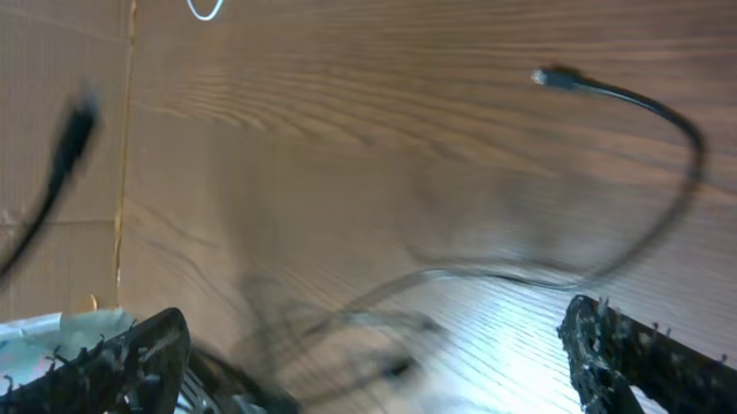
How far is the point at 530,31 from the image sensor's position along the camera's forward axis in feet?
0.866

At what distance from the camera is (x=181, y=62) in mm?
623

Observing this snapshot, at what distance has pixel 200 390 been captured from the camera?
1.785ft

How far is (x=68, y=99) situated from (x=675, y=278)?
0.938 meters

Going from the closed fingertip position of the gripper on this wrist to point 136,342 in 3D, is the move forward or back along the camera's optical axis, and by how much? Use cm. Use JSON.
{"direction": "back", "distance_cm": 2.0}

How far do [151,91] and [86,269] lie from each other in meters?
0.422

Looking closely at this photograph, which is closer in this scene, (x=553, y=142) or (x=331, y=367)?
(x=553, y=142)

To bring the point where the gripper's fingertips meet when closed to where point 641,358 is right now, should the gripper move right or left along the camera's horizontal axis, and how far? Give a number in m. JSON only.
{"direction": "right", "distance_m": 0.052}

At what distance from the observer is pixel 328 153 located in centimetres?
39.9

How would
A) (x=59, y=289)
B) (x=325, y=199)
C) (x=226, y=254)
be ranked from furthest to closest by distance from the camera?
(x=59, y=289) → (x=226, y=254) → (x=325, y=199)

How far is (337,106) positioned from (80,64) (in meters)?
0.640

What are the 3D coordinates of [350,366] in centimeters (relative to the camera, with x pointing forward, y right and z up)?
(38.4, -1.5, -16.6)

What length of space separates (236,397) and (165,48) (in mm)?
596

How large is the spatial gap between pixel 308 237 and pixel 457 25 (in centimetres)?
26.0

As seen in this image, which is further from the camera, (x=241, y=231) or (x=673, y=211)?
(x=241, y=231)

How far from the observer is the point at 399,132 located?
0.339m

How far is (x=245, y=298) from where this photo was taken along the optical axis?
1.672ft

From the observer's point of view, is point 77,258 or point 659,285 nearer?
point 659,285

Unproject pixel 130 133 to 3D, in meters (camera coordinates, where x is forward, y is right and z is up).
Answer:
(0.782, -0.494, 0.151)

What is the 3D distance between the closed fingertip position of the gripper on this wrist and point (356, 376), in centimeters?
31.8

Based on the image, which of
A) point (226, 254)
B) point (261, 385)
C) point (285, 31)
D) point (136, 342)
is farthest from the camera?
point (226, 254)

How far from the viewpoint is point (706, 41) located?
20.5 cm

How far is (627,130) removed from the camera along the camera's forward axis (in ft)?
0.750

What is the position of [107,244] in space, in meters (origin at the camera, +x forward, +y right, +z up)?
(0.825, -0.573, -0.087)

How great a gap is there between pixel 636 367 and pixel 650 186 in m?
0.198

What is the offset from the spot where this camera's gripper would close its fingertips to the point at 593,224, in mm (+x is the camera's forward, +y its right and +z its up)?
(146, 149, 22)

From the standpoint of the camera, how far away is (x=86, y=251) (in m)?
0.798
